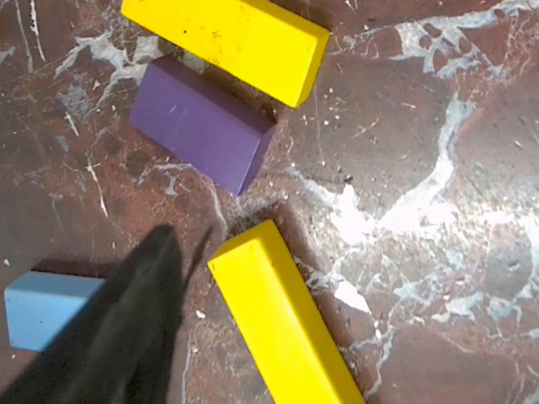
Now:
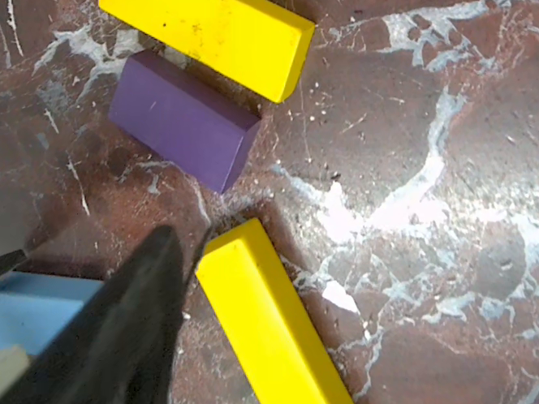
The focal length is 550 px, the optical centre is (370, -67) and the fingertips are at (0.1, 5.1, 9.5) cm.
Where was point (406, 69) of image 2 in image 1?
[417, 75]
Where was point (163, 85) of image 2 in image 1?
[182, 90]
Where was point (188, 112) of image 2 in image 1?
[206, 116]
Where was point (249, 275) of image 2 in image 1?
[264, 275]
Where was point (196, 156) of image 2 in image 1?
[214, 158]
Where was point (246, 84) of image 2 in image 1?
[263, 89]
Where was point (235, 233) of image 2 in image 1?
[251, 234]
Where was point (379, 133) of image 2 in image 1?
[391, 137]
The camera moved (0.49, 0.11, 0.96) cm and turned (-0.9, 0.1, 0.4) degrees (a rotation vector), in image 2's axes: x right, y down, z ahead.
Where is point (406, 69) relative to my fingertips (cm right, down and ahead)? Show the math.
Match in image 1: (417, 75)
Lens distortion: small
Without the rotation = (417, 75) rotated by (0.9, -0.1, -0.4) degrees = (417, 65)
Shift in x = 417 - 406 = 11 px
Pixels from centre = 417 - 370 = 47 px
Depth = (focal length * move right - pixels from centre * move ahead) / shift = (550 * 0.49 - 47 * 0.96) / 11 = (269.5 - 45.12) / 11 = 224.38 / 11 = 20.4 cm
Right of the camera ≈ 1.3 cm
Down from the camera ≈ 4.7 cm
Offset = (right, down, depth) - fingertips = (1.3, 4.7, 20.4) - (0.1, 5.1, 9.5) = (1.2, -0.4, 10.9) cm
Between the fingers? no
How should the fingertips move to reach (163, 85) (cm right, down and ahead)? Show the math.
Match in image 1: (182, 90)
Lens distortion: small
Without the rotation = (182, 90) rotated by (0.9, -0.1, -0.4) degrees = (183, 82)
Shift in x = 183 - 163 = 20 px
Pixels from centre = 183 - 370 = -187 px
Depth = (focal length * move right - pixels from centre * move ahead) / shift = (550 * 0.49 - (-187) * 0.96) / 20 = (269.5 - (-179.52)) / 20 = 449.02 / 20 = 22.5 cm
Right of the camera ≈ -8.5 cm
Down from the camera ≈ 5.8 cm
Offset = (right, down, depth) - fingertips = (-8.5, 5.8, 22.5) - (0.1, 5.1, 9.5) = (-8.6, 0.7, 13.0) cm
Between the fingers? no
